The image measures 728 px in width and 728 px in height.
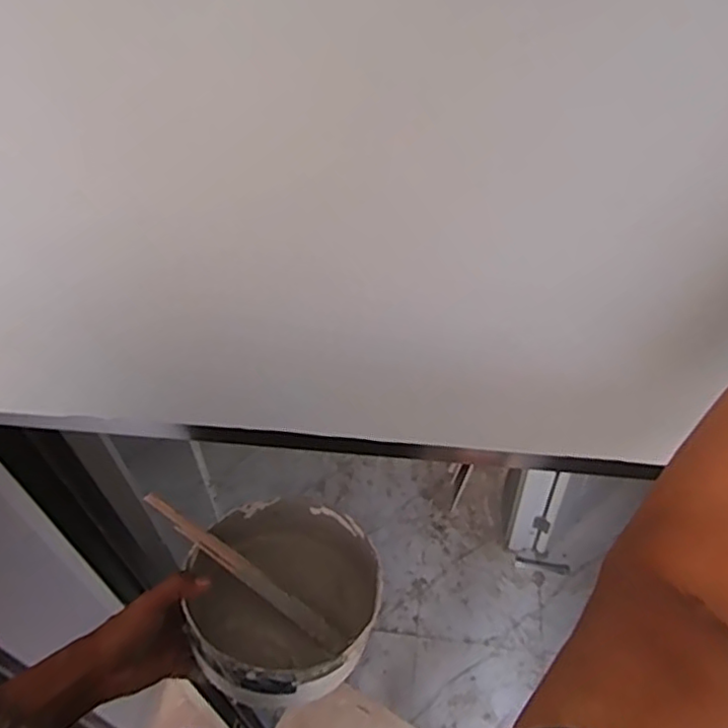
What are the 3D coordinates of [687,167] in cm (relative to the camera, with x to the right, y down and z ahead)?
(16.9, -10.2, 33.1)

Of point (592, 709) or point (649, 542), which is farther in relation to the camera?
point (649, 542)

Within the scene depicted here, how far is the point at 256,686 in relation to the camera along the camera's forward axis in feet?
1.751

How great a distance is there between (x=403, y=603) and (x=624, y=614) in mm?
2307

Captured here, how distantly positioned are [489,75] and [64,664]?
0.539m

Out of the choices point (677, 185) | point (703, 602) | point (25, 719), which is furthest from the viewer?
point (25, 719)

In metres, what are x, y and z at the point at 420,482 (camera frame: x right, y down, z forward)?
(0.243, 0.509, 2.731)

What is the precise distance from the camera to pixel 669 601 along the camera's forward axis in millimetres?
268

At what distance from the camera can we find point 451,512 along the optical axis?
2654 millimetres

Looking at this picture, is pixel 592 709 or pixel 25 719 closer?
pixel 592 709

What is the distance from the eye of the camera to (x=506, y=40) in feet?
1.115

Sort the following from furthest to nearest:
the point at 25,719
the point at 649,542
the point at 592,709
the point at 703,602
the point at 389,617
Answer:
the point at 389,617 > the point at 25,719 > the point at 649,542 > the point at 703,602 > the point at 592,709

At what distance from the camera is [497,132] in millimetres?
376

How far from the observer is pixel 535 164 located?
1.235ft

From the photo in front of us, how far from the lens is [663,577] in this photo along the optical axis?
0.277 metres

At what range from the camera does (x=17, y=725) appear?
1.606 ft

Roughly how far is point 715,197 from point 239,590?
1.697ft

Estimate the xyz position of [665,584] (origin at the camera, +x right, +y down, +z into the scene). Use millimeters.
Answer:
(131, 96, 276)

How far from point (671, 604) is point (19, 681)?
0.492 metres

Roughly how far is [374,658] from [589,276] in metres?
2.292

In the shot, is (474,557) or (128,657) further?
(474,557)

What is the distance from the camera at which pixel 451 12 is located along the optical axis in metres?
0.339

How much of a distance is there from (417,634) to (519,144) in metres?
2.299
